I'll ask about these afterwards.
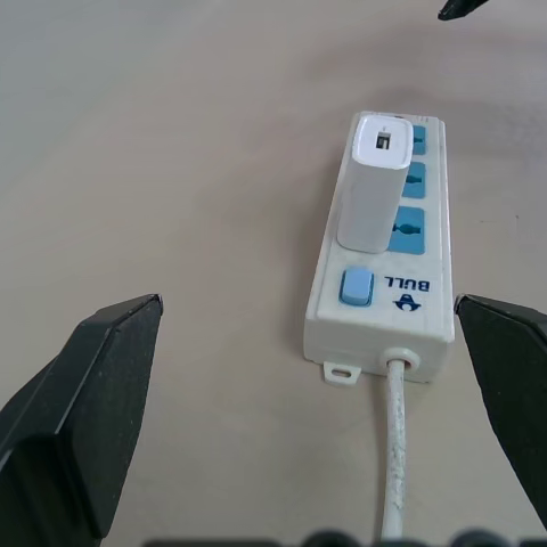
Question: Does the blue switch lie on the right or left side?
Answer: Right

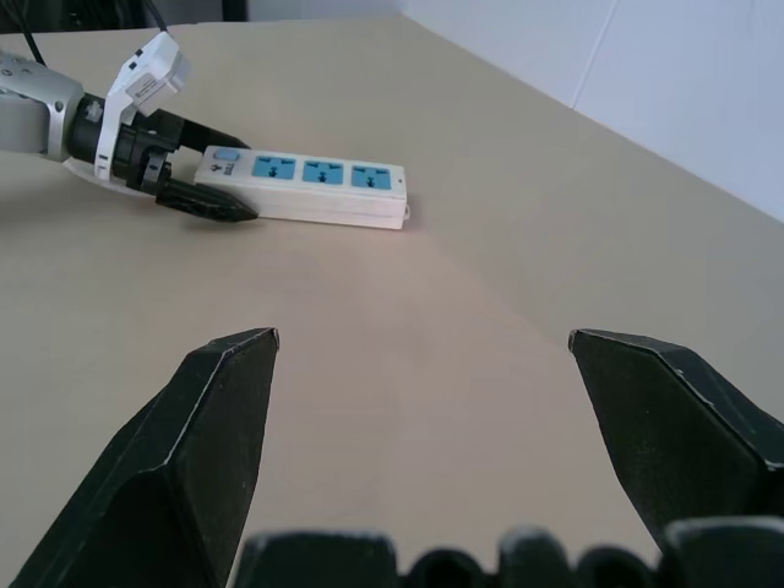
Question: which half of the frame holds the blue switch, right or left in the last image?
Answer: Left

